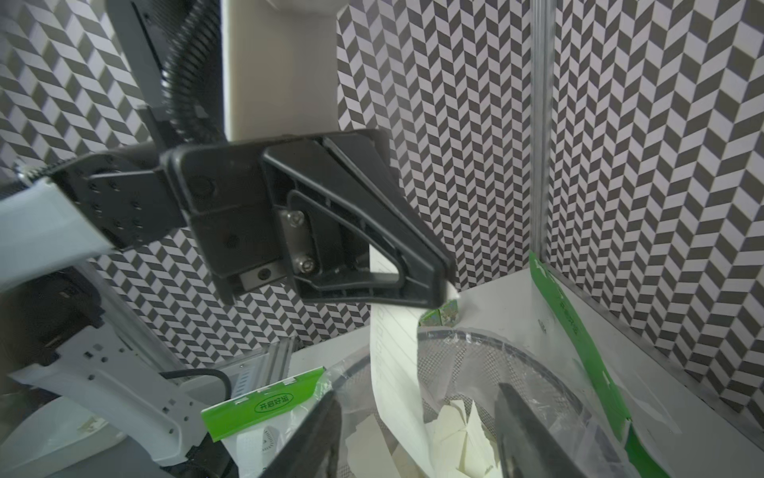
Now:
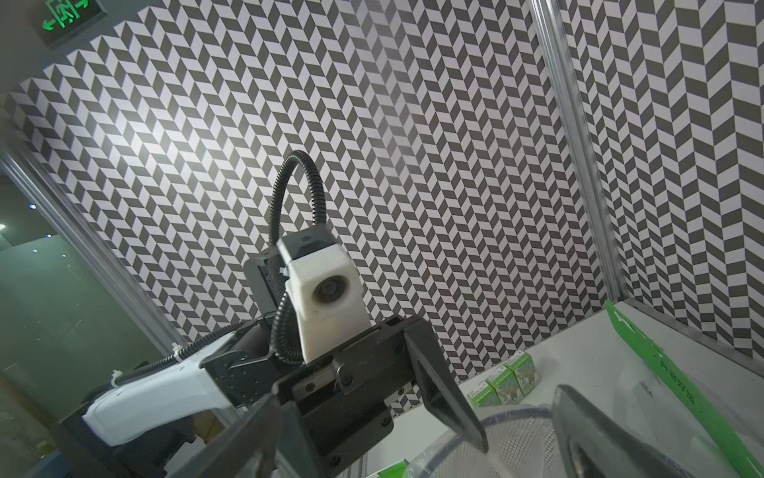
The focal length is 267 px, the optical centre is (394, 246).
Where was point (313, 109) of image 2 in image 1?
out of view
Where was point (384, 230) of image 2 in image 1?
hidden
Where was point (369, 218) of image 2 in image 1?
hidden
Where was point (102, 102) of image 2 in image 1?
out of view
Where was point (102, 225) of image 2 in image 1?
out of view
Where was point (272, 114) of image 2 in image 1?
out of view
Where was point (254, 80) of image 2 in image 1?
out of view
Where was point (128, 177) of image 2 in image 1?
out of view
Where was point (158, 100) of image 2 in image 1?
out of view
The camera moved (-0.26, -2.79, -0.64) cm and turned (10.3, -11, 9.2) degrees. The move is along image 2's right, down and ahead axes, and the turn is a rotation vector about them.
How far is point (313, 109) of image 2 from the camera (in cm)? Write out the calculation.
In image 1: out of view, so can't triangulate
Depth by eye ≈ 52.7 cm
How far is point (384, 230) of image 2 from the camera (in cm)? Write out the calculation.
In image 1: hidden, so can't triangulate
Depth by eye ≈ 60.9 cm
